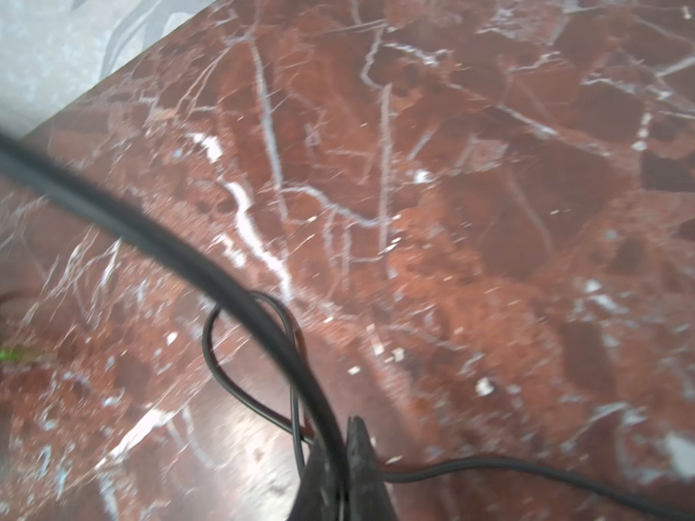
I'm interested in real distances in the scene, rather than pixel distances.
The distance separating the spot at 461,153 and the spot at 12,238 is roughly 0.41 metres.
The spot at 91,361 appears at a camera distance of 0.20 metres.
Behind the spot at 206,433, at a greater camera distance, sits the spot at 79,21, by 0.20 metres.
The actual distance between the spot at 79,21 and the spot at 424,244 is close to 0.51 metres.
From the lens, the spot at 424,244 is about 0.18 metres away.
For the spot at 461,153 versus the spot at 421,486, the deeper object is the spot at 461,153.
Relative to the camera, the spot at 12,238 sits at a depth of 0.27 metres.
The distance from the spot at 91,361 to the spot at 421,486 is 0.23 metres.
